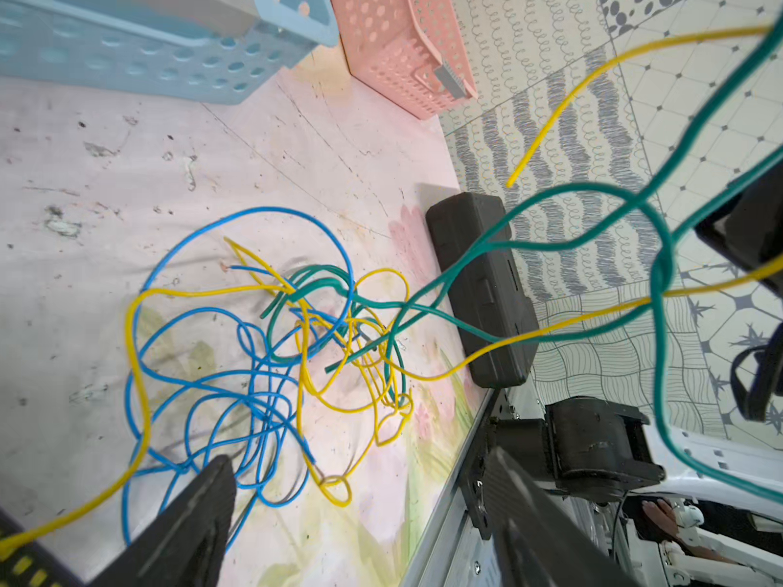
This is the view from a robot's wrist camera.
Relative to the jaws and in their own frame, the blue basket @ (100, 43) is 10 centimetres to the left, 11 centimetres up and 9 centimetres forward.
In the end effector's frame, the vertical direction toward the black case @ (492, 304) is down.
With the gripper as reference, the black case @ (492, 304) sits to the right.
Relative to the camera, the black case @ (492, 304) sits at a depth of 40 centimetres.
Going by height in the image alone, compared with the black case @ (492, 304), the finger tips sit lower.
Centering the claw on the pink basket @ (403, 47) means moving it 4 centimetres to the right and 14 centimetres up.
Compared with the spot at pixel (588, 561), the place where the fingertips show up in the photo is higher.
